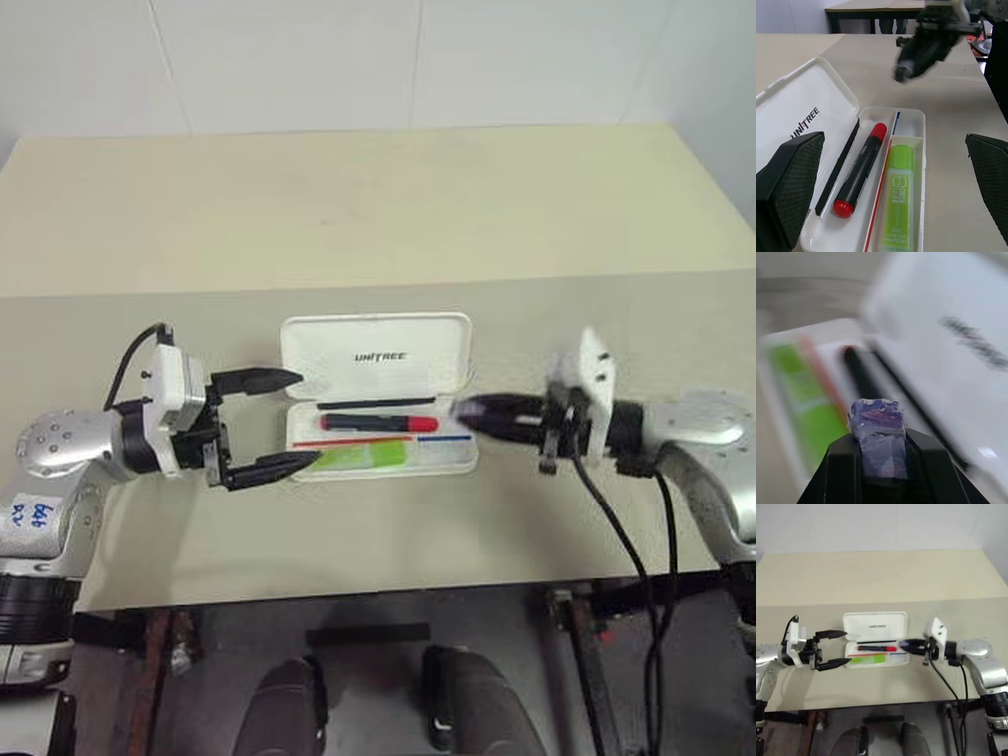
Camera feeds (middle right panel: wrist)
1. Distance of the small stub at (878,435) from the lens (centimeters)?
About 8 cm from the camera.
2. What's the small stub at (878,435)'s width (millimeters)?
I'd put it at 13 mm.
